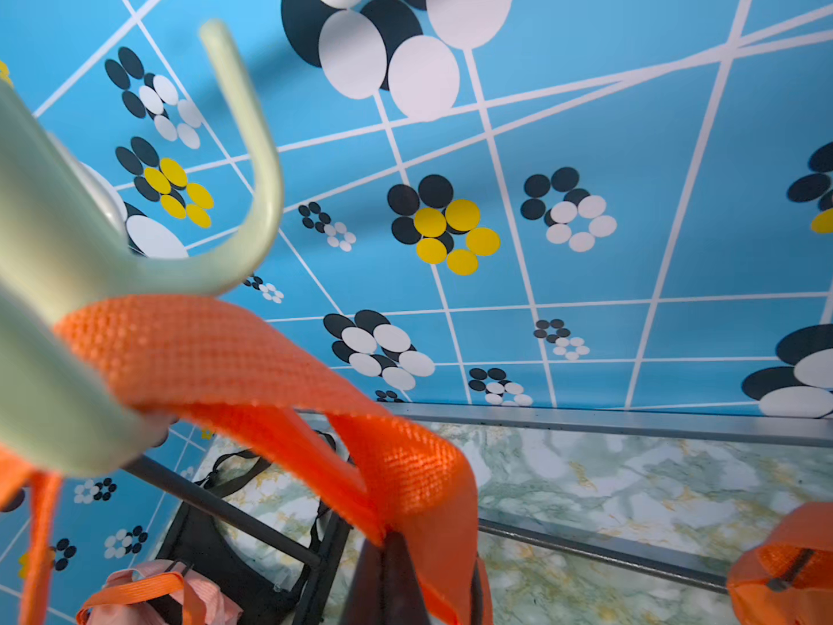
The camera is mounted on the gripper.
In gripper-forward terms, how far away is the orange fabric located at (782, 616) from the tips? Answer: 5.9 centimetres
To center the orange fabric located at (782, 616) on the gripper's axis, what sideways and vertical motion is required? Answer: Right 21.6 centimetres; down 12.5 centimetres
